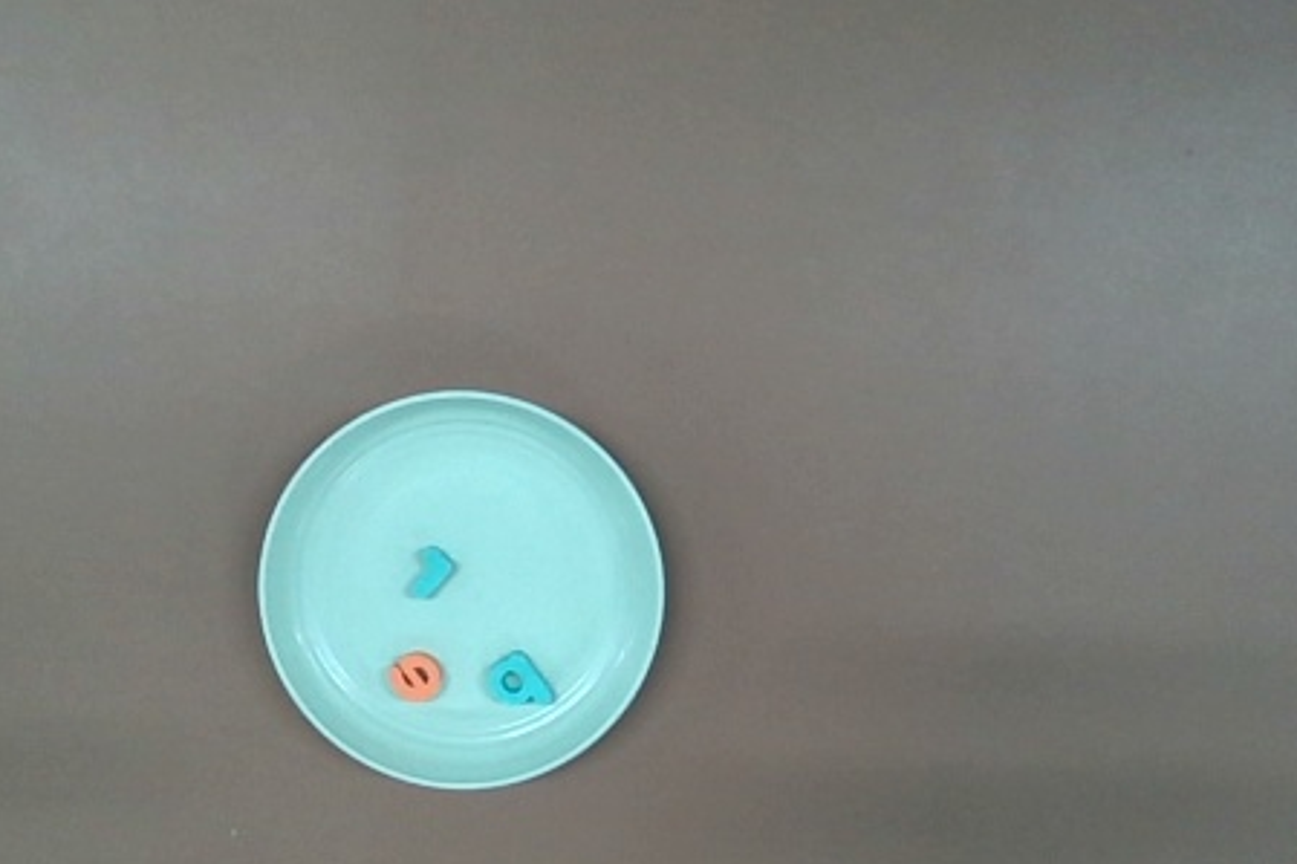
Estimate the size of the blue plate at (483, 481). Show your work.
True size ≈ 19.8 cm
Opposite edges: (261, 590), (662, 590)
Size in pixels = 662 − 261 = 401 px
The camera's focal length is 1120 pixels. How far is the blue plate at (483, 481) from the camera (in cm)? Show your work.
Distance = focal length × true size ÷ size in pixels = 1120 × 19.8 ÷ 401 = 55.3 cm
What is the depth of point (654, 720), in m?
0.583
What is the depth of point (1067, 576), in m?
0.566
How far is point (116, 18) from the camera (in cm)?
53.4
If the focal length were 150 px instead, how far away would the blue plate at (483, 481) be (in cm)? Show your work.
Distance = focal length × true size ÷ size in pixels = 150 × 19.8 ÷ 401 = 7.4 cm
